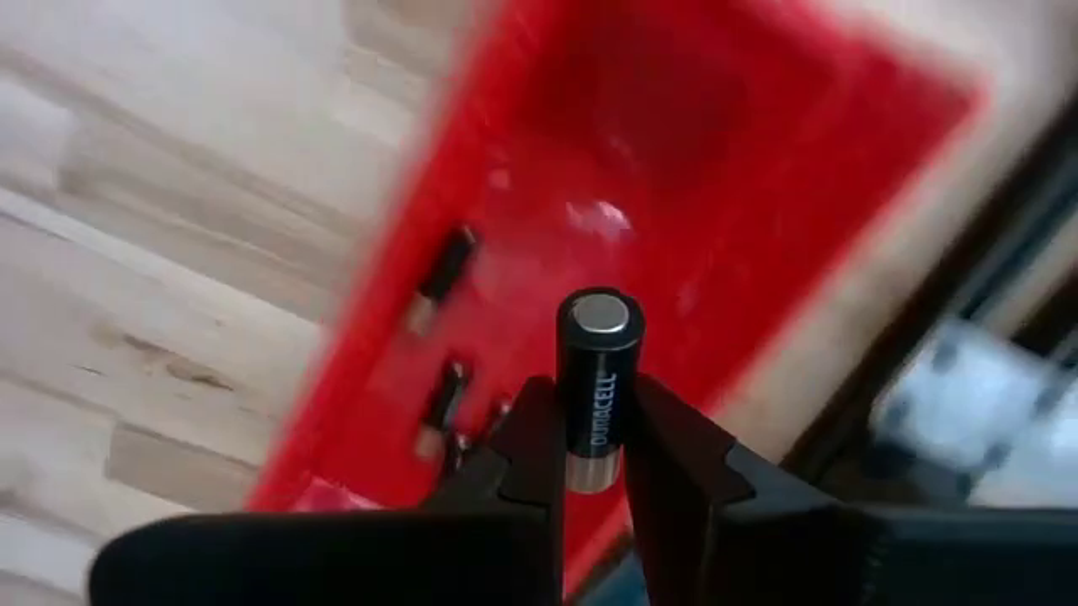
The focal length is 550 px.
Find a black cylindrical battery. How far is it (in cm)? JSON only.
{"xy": [600, 379], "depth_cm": 8.4}
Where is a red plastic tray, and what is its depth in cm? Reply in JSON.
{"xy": [676, 186], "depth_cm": 22.0}
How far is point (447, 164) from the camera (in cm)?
21.7
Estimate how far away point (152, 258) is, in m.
0.23
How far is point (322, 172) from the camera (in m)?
0.22
